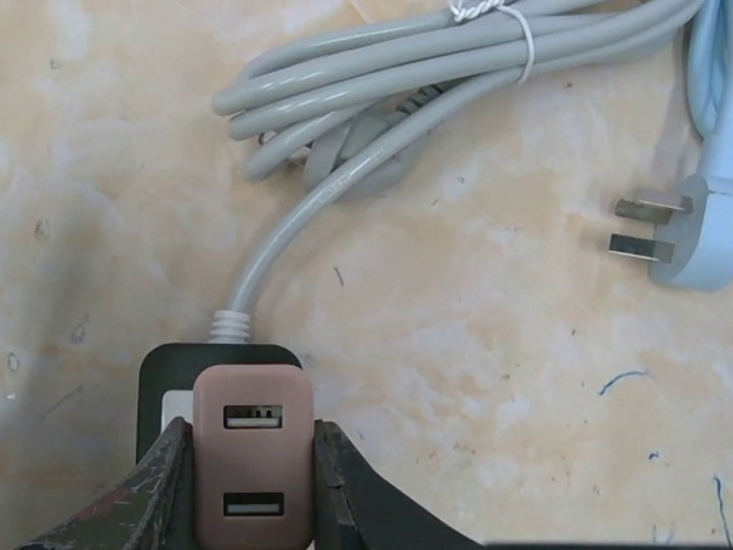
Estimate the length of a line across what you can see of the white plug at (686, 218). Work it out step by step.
Physical size ≈ 3.6 cm
Opposite edges: (676, 285), (694, 175)
Size in the image = √((694 − 676)² + (285 − 175)²) = 111 px
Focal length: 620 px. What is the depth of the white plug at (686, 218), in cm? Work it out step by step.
Distance from the camera = focal length × physical size / size in the image = 620 × 3.6 / 111 = 20.1 cm
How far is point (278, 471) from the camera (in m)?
0.128
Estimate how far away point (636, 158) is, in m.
0.220
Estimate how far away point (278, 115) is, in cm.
19.1
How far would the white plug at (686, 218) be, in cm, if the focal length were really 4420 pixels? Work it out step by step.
Distance from the camera = focal length × physical size / size in the image = 4420 × 3.6 / 111 = 143.4 cm
